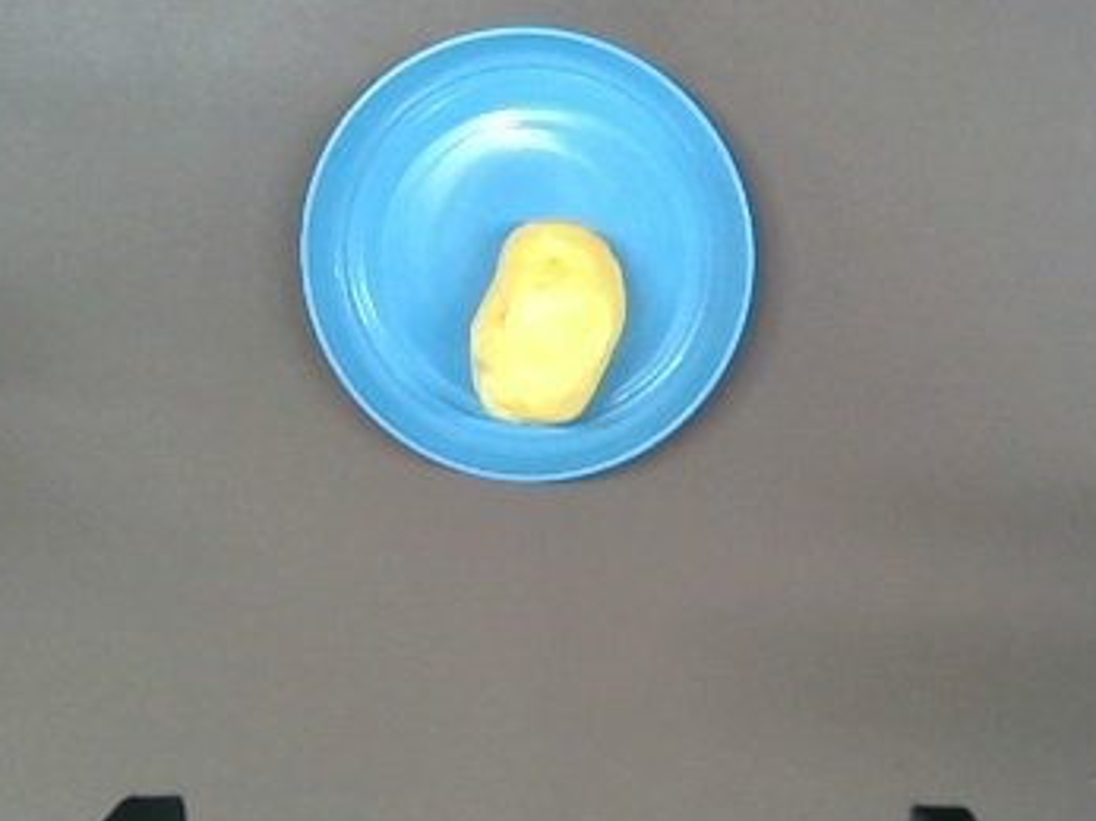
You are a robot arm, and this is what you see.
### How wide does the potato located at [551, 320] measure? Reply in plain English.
It's about 5.8 cm across.

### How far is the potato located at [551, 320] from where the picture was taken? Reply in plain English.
The potato located at [551, 320] sits about 51.0 cm away.

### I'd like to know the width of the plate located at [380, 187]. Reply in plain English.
19.9 cm or so.

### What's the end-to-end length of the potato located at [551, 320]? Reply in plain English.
I make the potato located at [551, 320] about 8.9 cm.

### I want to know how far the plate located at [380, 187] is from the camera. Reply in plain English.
The camera is 53.8 cm from the plate located at [380, 187].

